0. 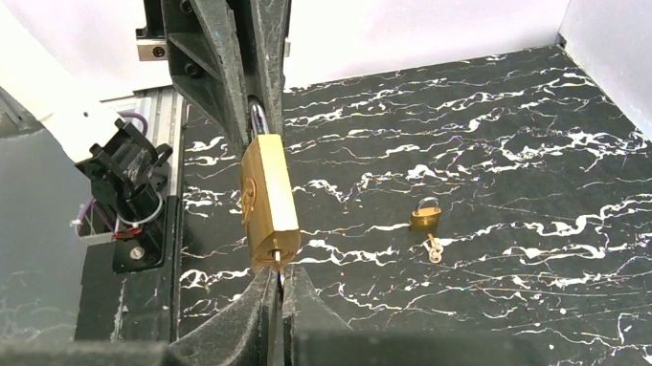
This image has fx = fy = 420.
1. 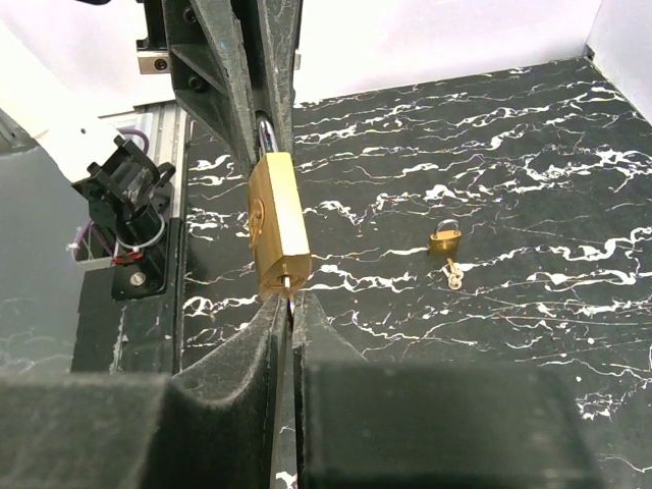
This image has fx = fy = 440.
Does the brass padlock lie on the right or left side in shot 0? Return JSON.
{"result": "right"}
